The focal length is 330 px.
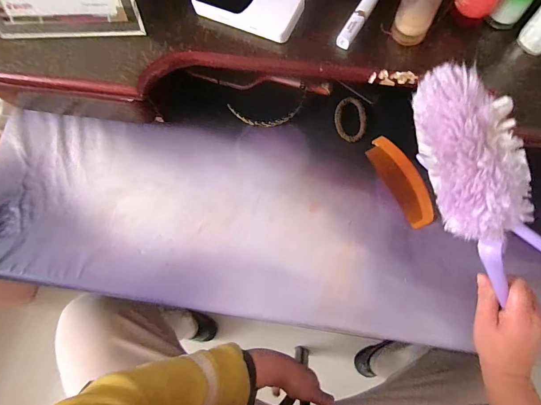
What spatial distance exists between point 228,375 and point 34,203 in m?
0.389

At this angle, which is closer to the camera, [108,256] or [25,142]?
[108,256]

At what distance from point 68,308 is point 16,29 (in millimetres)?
454

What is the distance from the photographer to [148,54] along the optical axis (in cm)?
44.3

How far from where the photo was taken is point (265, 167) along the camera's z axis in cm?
49.6

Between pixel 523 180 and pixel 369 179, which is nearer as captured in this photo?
pixel 523 180

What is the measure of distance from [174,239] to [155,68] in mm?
234

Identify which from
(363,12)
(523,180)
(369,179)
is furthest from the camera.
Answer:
(369,179)

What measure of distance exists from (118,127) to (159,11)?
0.640 feet

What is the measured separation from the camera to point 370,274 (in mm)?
447

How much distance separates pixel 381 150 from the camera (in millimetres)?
480

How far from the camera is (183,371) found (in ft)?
1.259

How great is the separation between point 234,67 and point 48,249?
1.226ft

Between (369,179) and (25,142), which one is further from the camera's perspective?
(25,142)

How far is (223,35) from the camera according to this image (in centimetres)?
43.5

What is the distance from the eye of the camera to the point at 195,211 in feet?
1.613

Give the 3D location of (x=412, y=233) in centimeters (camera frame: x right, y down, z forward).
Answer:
(20.0, 4.4, 44.9)

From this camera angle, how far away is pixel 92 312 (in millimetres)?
635

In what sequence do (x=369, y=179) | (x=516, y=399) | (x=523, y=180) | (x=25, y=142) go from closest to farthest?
(x=523, y=180) < (x=516, y=399) < (x=369, y=179) < (x=25, y=142)

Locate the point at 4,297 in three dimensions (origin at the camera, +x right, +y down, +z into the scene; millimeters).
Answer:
(-1020, 369, 1332)

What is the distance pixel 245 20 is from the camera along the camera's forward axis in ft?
1.420

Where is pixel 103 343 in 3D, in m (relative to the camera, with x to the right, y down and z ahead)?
(-0.311, 0.266, 0.637)

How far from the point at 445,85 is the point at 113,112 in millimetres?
491
